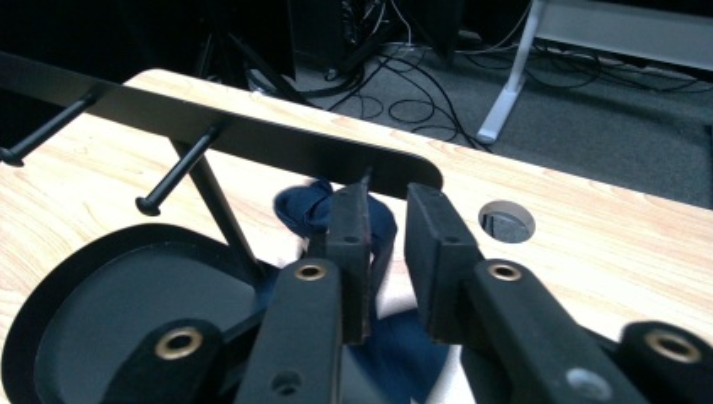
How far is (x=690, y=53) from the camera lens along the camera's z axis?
1.175 m

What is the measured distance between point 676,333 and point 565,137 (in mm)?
1503

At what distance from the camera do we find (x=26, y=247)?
0.343 metres

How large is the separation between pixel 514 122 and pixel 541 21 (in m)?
0.362

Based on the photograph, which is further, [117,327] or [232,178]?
[232,178]

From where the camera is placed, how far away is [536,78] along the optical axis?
160.4 cm

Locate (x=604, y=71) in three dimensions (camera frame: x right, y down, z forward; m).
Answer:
(1.097, -0.577, 1.618)

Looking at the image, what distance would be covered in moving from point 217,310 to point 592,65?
6.360 ft

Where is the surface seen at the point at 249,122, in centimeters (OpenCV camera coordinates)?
(-4.0, -3.0, 13.6)

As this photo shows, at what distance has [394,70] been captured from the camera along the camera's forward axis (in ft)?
5.589

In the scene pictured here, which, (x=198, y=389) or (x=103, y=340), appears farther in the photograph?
(x=103, y=340)

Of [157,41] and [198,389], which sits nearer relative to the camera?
[198,389]

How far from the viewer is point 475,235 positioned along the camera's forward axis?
325 millimetres

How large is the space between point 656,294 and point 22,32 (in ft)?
4.370

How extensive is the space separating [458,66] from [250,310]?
166.6 cm

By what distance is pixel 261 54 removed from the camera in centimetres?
150.1

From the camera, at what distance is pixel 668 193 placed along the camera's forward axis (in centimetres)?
116.8

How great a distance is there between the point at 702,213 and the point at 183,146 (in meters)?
0.425

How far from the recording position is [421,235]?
0.289ft

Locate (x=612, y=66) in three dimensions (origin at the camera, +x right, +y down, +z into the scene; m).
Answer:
(1.138, -0.602, 1.624)

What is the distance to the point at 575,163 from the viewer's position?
4.152 feet

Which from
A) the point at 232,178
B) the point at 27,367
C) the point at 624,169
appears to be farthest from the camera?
the point at 624,169

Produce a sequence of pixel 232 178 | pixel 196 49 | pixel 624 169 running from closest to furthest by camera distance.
pixel 232 178, pixel 624 169, pixel 196 49
